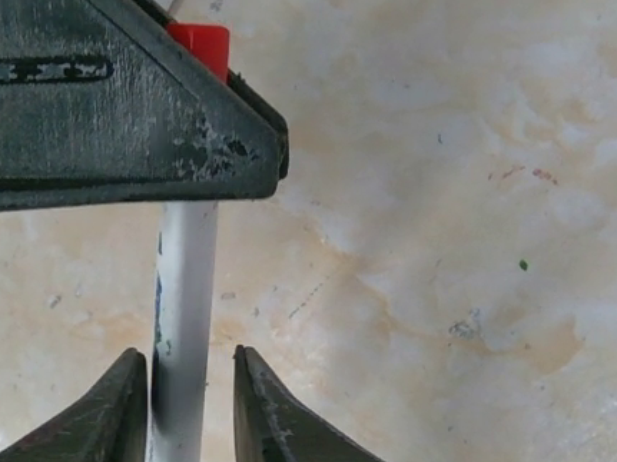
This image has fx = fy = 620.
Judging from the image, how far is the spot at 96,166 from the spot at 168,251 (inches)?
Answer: 0.9
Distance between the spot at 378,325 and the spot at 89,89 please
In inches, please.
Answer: 5.8
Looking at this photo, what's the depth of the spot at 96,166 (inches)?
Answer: 4.3
